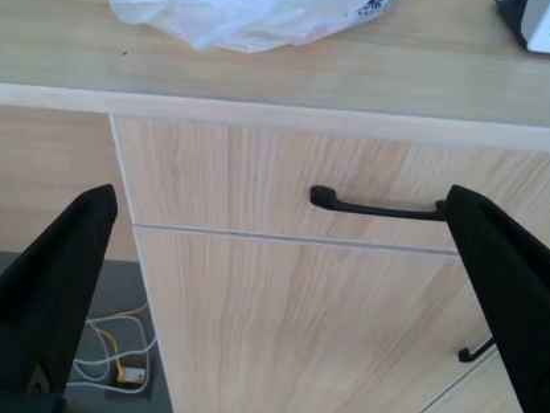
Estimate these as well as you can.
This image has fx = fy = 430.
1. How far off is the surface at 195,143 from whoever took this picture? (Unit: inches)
I'd say 13.0 in.
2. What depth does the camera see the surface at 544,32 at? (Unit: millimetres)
Maybe 355 mm.
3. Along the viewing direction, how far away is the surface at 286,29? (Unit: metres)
Close to 0.316 m.
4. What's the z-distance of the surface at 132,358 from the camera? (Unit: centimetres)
The surface at 132,358 sits about 109.4 cm away.
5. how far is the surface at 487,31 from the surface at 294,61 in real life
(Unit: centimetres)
Straight line: 17.9 cm.
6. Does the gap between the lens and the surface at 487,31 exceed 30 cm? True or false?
true
